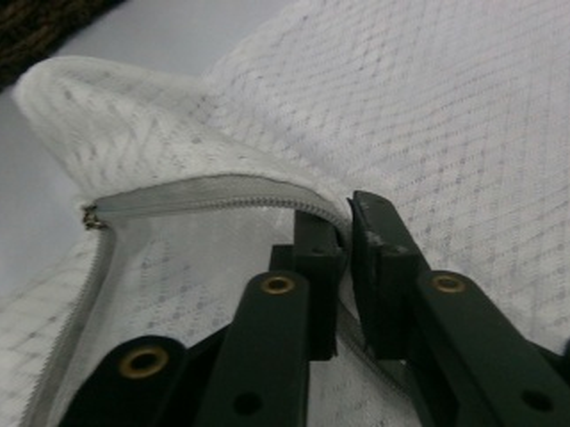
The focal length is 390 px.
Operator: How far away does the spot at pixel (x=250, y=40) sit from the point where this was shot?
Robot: 17.4cm.
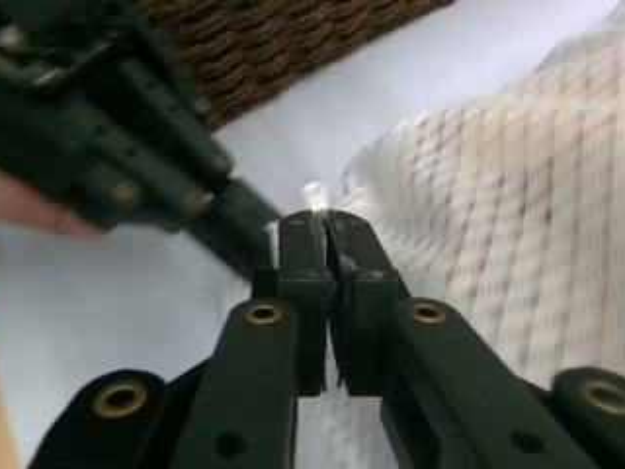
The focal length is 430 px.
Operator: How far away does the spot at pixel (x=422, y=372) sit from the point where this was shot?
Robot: 6.1cm.
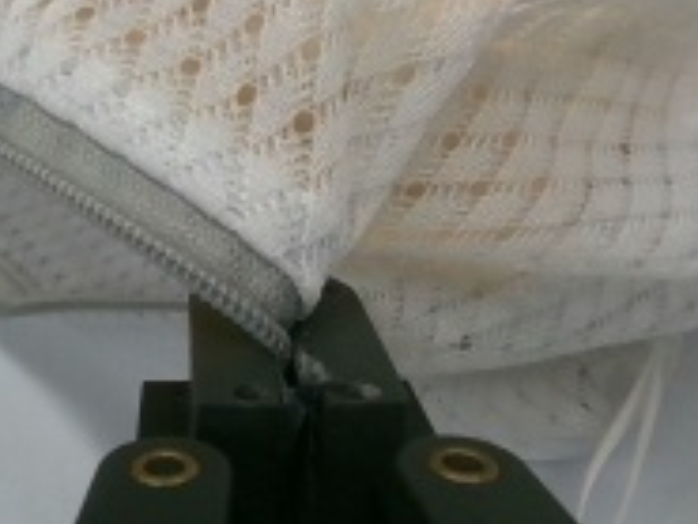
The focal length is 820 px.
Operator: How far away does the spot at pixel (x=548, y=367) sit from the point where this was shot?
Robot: 17.6cm.
